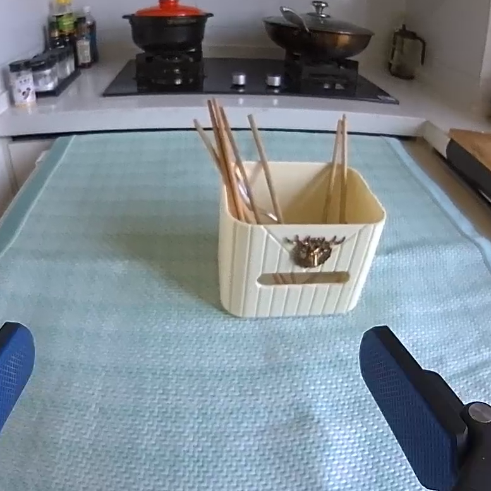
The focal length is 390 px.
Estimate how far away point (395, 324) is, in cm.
39.1
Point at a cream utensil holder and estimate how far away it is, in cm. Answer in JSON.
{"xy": [266, 278], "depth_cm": 38.3}
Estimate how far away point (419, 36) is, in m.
1.096
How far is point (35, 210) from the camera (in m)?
0.593
